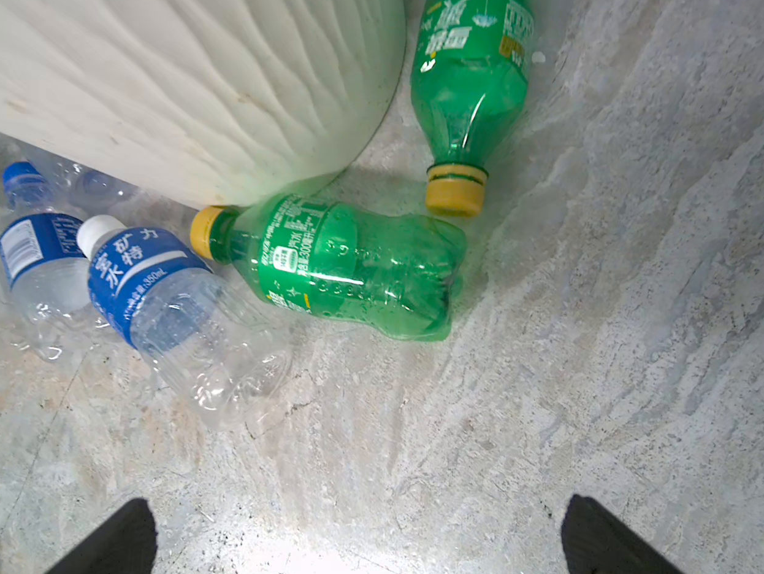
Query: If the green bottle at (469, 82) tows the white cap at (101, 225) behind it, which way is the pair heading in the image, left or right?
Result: right
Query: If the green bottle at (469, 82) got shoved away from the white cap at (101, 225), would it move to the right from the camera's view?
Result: yes
